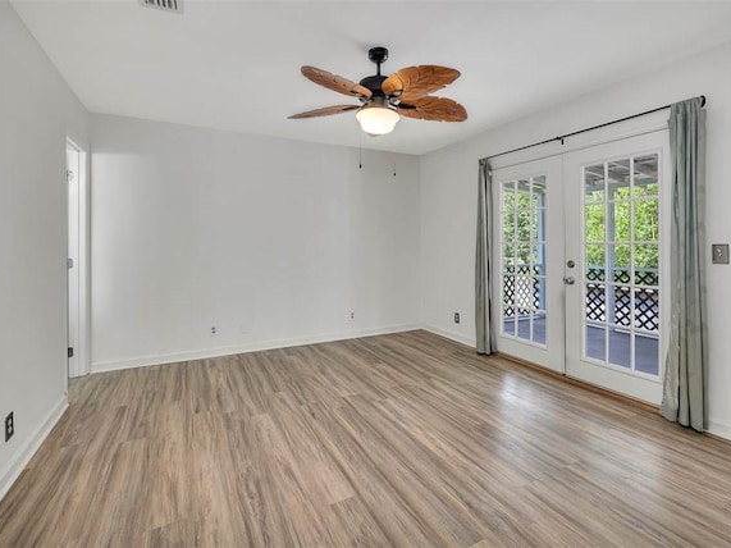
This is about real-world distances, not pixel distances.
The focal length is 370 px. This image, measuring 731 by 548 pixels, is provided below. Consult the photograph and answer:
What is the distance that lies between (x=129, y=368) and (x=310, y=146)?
3.21 metres

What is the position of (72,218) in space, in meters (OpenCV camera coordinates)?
(-2.73, -0.52, 3.53)

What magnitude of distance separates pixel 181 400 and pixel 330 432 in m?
1.39

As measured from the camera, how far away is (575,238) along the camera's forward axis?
3.28 metres

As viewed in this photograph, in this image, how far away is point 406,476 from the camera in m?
1.99

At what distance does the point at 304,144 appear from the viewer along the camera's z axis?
4664 mm

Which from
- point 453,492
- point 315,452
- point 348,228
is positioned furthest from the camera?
point 348,228

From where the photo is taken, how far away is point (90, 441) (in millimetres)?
2427

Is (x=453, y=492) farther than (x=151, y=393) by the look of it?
No

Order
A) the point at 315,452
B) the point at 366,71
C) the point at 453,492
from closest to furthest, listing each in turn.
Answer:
the point at 453,492 → the point at 315,452 → the point at 366,71

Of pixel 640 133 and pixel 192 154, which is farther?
pixel 192 154

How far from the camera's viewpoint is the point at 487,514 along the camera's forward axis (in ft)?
5.59

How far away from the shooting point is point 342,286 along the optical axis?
4987 mm

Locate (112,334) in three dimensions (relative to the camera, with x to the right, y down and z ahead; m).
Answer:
(-2.56, 0.62, 3.82)

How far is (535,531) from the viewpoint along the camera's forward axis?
5.20 ft

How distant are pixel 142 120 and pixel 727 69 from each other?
4889 mm

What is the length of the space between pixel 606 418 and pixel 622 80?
258cm

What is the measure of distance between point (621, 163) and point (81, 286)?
16.0 ft

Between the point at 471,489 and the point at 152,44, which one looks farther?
the point at 152,44

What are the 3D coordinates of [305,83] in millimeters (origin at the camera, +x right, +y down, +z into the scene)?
(-474, -1516, 2964)

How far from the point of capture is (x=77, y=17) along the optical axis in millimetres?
2154

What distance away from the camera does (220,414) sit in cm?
280

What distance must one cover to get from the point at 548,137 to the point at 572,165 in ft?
1.34
